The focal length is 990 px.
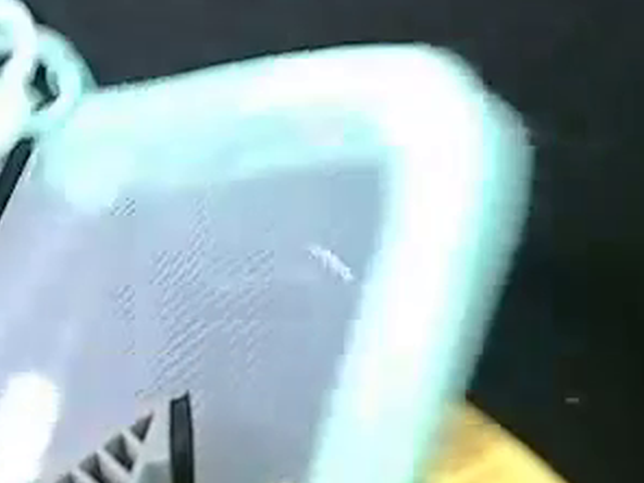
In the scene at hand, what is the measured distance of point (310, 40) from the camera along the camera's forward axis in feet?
0.754

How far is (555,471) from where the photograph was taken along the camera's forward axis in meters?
0.198

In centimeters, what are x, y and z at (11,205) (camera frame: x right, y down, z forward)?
(-7.0, -0.8, 21.9)

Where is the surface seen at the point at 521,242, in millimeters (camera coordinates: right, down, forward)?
(42, 0, 212)

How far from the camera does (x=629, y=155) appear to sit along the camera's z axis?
0.216 m

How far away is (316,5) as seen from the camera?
0.763ft

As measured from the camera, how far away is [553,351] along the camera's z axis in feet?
0.672

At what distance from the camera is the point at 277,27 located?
23.2 cm

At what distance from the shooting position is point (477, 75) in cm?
22.4

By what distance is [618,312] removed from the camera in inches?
8.14

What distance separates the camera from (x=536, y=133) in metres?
0.219

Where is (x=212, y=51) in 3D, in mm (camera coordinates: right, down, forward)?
(-26, -44, 231)
